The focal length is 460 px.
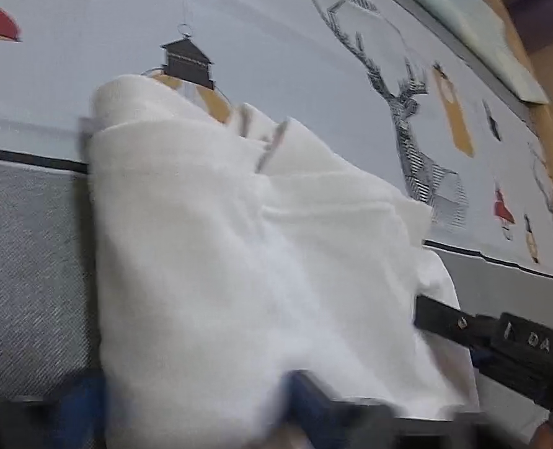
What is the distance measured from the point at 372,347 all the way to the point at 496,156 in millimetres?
519

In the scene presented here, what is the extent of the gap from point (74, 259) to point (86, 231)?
0.013 m

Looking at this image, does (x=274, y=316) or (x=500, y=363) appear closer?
(x=274, y=316)

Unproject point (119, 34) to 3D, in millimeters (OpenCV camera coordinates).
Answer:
(-78, -101, 218)

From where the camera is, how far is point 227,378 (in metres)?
0.136

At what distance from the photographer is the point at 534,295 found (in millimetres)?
596

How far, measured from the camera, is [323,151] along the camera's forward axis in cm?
21.8

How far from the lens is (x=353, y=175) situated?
218mm

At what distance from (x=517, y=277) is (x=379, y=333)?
43.7cm

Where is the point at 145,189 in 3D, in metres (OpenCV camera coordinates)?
(-0.043, -0.012, 0.149)

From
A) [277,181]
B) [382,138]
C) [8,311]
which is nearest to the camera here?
[8,311]

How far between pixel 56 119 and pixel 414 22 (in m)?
0.508

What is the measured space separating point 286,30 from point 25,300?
26.7cm

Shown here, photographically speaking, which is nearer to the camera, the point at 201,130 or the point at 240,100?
the point at 201,130

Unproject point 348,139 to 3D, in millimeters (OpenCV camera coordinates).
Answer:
(53, -62, 331)

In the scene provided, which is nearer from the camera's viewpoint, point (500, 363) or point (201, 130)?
point (201, 130)

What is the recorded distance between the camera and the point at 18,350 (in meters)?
0.139

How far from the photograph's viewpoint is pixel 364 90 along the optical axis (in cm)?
37.6

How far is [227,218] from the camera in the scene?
0.519ft

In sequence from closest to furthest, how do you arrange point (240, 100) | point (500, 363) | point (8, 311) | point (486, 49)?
point (8, 311), point (500, 363), point (240, 100), point (486, 49)

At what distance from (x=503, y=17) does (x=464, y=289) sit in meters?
0.978

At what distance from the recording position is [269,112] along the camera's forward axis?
27.9cm

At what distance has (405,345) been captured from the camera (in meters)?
0.212
